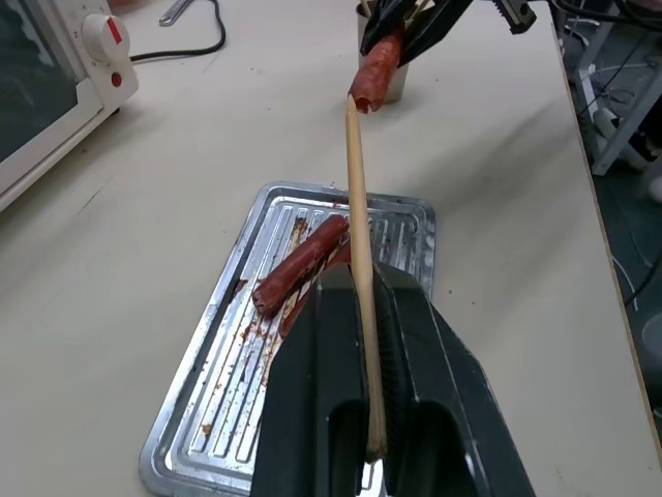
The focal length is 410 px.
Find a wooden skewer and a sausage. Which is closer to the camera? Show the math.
Wooden skewer: at (359, 230), depth: about 9.4 cm
Sausage: at (274, 289), depth: about 25.2 cm
Compare the depths: 9.4 < 25.2
Closer to the camera: wooden skewer
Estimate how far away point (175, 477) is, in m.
0.189
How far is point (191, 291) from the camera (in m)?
0.267
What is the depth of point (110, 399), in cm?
22.0
